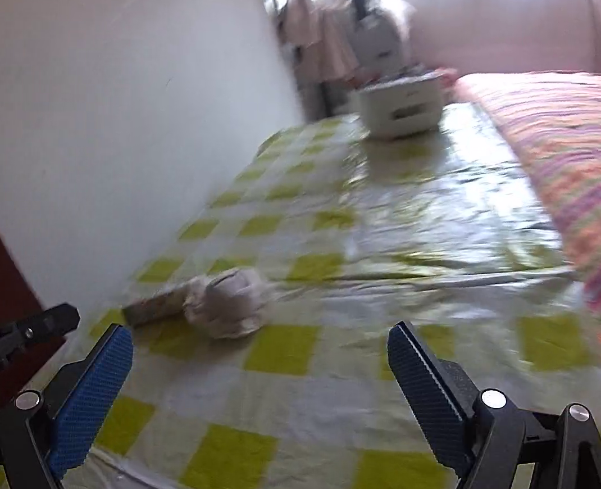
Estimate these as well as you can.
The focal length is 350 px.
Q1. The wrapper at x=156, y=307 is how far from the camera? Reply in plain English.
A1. The camera is 13.4 inches from the wrapper at x=156, y=307.

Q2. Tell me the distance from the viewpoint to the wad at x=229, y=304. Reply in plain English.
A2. About 11.8 inches from the camera.

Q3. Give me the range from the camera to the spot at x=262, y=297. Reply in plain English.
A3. 12.6 inches.

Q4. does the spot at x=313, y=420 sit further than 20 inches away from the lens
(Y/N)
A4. N

